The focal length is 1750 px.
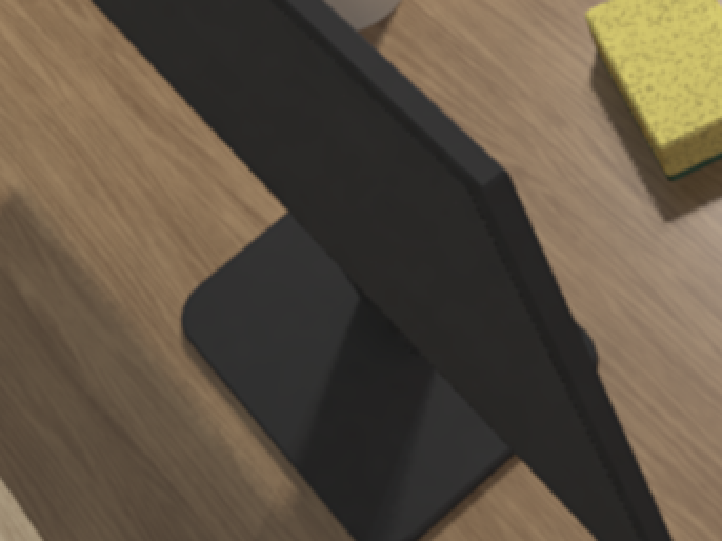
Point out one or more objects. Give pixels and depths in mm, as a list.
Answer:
- sponge [683, 72]: 994 mm

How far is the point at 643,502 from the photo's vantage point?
58.5 centimetres

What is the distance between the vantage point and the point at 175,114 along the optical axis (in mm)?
1144

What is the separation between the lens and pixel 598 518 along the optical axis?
690mm

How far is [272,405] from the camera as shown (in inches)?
39.60

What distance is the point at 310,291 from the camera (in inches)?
40.74

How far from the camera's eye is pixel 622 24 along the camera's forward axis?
1.023 meters
